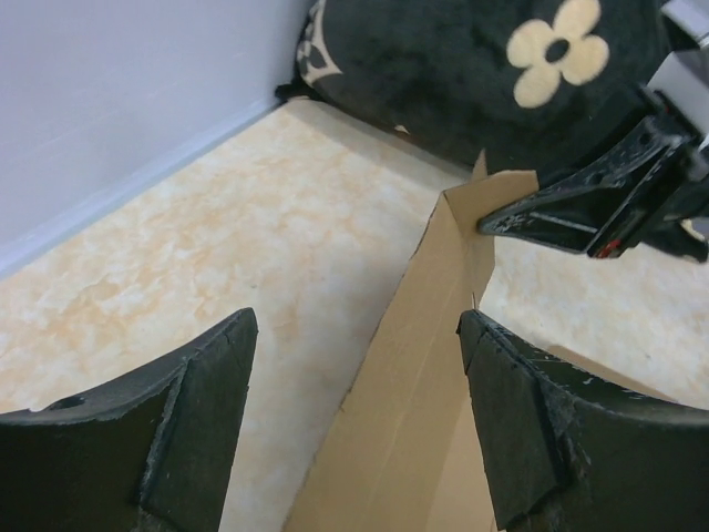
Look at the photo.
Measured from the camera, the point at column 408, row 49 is 0.523m away.
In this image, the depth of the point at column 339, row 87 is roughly 0.617m.
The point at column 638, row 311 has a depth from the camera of 0.571m.
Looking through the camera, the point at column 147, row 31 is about 0.451m away.
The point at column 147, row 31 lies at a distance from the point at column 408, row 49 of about 0.292m.
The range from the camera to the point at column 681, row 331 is 0.566m.
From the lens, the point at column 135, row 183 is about 0.538m away.
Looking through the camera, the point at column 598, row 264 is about 0.604m away.
